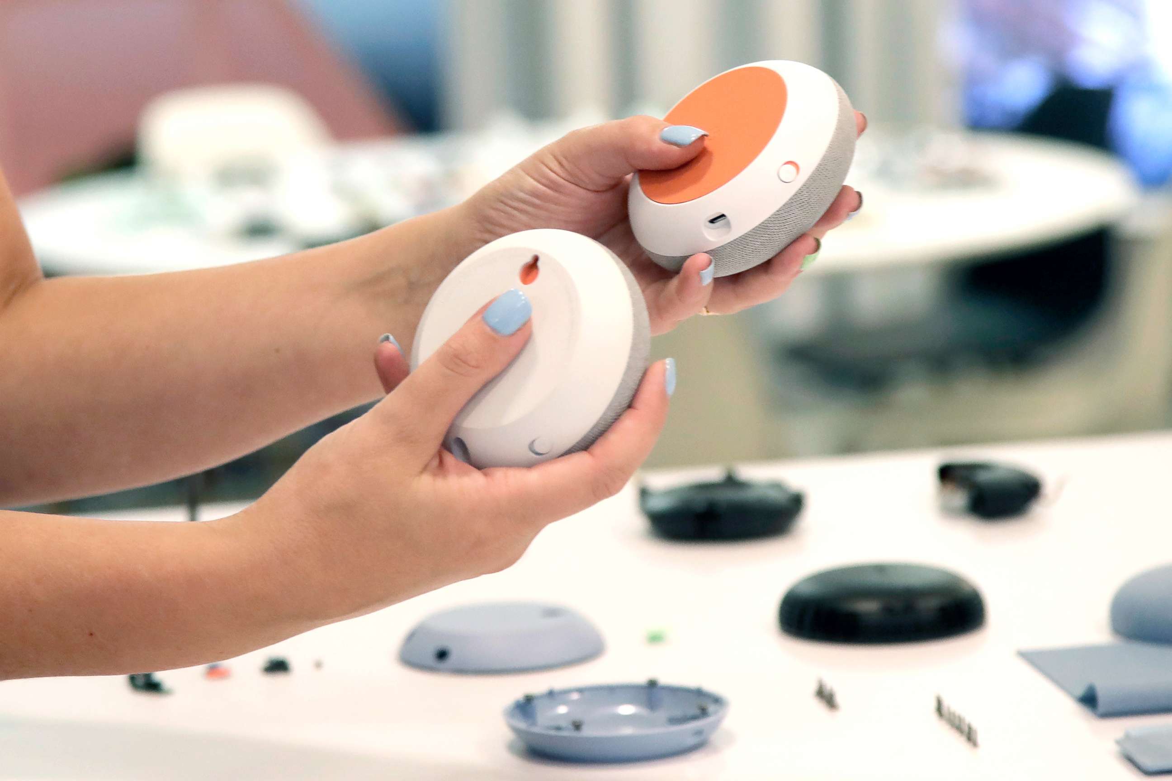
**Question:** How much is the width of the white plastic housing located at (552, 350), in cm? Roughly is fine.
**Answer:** approximately 10 cm

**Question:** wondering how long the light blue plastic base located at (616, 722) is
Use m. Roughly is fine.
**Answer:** approximately 0.09 m

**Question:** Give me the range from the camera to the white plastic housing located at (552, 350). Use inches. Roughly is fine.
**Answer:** approximately 33 in

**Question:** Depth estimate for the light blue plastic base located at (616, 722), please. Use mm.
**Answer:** approximately 867 mm

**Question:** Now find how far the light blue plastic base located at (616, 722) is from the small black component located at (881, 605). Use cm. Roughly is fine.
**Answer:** approximately 16 cm

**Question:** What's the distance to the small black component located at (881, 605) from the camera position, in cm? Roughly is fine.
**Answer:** approximately 96 cm

